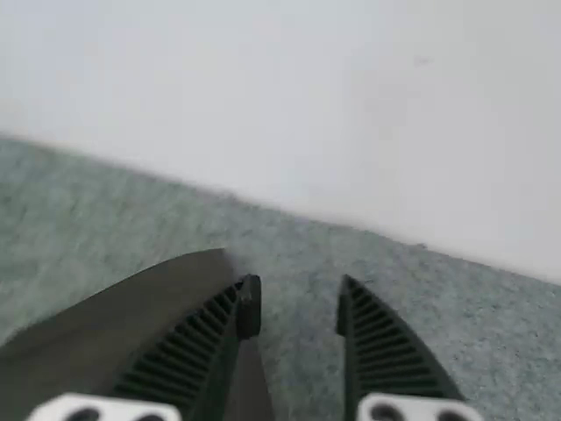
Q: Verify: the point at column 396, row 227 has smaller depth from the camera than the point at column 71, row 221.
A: no
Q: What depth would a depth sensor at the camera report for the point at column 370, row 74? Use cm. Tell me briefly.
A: 19.4cm or so.
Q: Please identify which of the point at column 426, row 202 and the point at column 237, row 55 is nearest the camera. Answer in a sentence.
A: The point at column 237, row 55 is nearer the lens.
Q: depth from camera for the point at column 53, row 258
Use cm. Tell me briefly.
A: About 21.6cm from the camera.
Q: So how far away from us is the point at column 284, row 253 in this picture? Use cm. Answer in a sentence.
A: The point at column 284, row 253 sits about 24.7cm away.
